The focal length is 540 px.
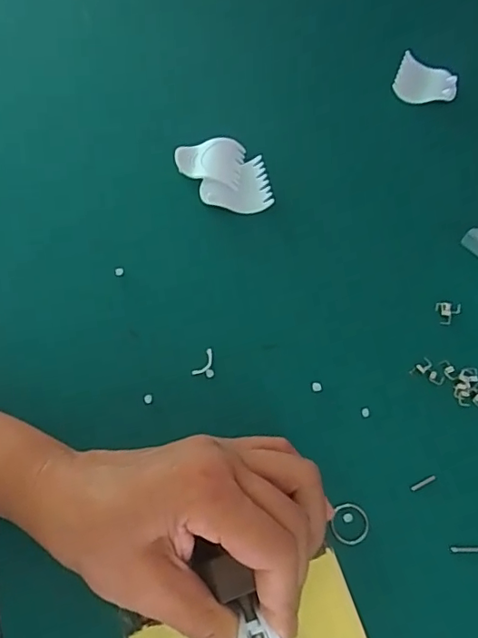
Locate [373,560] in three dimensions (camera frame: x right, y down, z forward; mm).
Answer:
(72, 129, 288)

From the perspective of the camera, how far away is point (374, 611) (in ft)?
0.92

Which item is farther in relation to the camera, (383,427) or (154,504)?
(383,427)

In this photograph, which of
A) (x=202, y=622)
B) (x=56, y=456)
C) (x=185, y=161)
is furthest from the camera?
(x=185, y=161)

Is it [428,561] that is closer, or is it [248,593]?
[248,593]

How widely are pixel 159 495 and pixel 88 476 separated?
0.04m

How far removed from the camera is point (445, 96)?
1.363 ft

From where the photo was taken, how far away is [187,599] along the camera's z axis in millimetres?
223

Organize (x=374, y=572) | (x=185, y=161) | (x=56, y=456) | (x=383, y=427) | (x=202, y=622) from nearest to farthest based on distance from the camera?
1. (x=202, y=622)
2. (x=56, y=456)
3. (x=374, y=572)
4. (x=383, y=427)
5. (x=185, y=161)

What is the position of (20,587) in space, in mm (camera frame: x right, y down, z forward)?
(-108, 132, 267)

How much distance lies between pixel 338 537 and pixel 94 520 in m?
0.13

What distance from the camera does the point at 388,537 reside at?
29.2 centimetres

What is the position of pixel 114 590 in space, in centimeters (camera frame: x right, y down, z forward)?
(-5.1, 11.2, 22.3)

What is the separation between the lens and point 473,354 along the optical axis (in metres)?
0.33

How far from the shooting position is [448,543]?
0.29 metres

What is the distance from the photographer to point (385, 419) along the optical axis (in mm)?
318

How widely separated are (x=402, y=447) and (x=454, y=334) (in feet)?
0.27

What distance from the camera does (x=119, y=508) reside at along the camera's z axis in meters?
0.23

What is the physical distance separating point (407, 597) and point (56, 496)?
18.7 cm

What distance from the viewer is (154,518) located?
222mm

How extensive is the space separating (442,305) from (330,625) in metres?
0.20

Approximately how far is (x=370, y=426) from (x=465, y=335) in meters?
0.09
